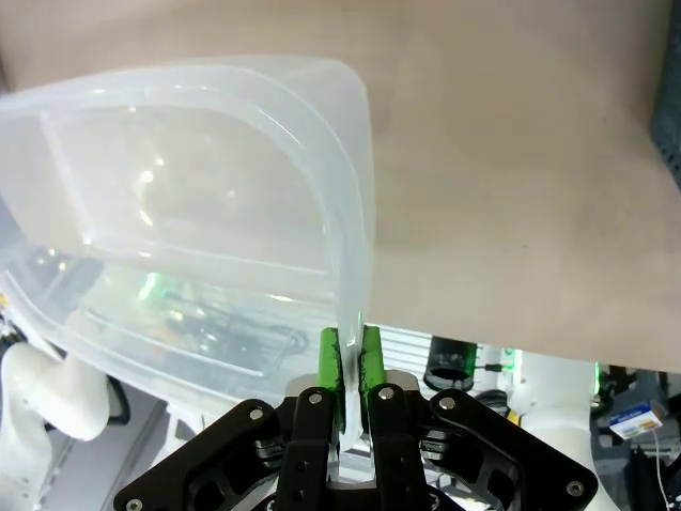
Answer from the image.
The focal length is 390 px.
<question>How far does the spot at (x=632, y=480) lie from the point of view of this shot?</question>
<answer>59.8 inches</answer>
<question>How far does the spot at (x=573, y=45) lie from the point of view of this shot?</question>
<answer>7.4 inches</answer>
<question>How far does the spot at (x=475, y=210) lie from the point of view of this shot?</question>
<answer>11.6 inches</answer>
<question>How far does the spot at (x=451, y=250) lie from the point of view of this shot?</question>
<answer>13.0 inches</answer>
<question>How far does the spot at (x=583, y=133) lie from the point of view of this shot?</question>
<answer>8.8 inches</answer>
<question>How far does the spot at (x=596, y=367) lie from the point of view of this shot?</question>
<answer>19.2 inches</answer>
